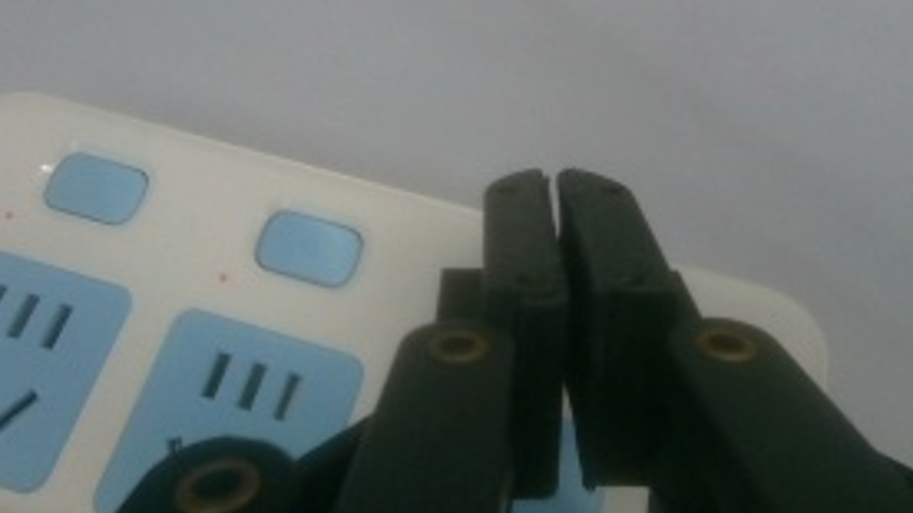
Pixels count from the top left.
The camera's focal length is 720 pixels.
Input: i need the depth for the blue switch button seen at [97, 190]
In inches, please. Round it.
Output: Approximately 5 in
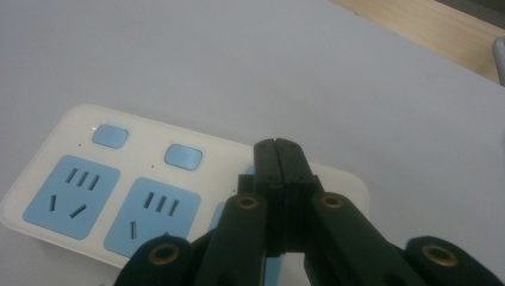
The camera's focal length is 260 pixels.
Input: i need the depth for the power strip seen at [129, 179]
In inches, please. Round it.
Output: Approximately 5 in
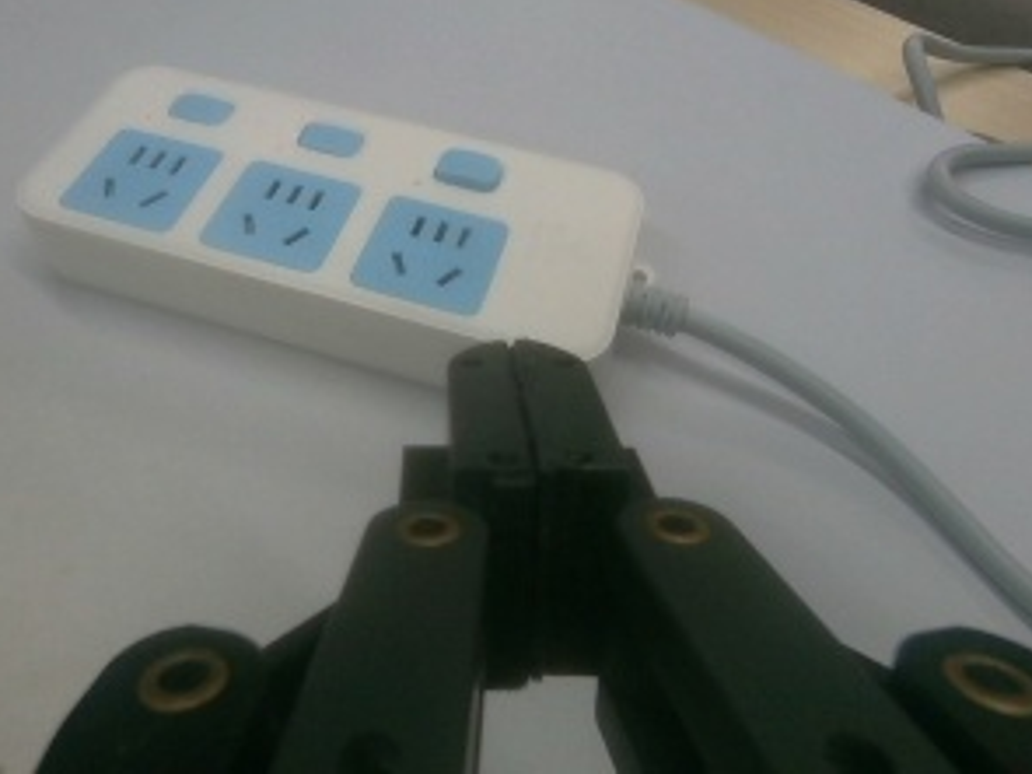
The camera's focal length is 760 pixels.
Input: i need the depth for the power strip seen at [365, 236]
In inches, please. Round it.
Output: Approximately 8 in
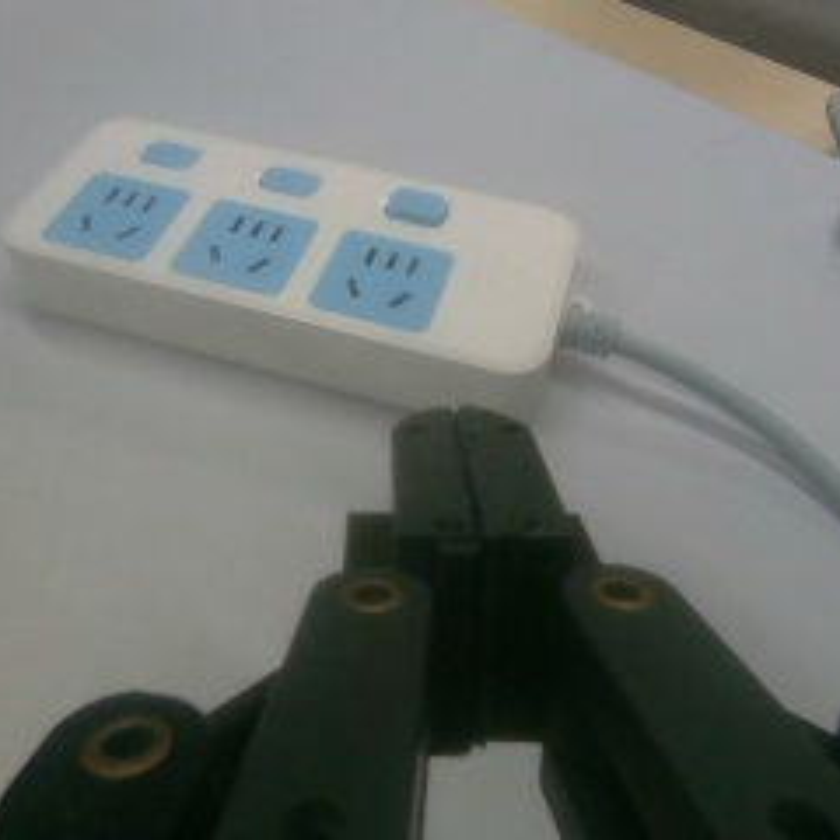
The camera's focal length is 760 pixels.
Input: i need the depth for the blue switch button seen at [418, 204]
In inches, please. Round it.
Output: Approximately 9 in
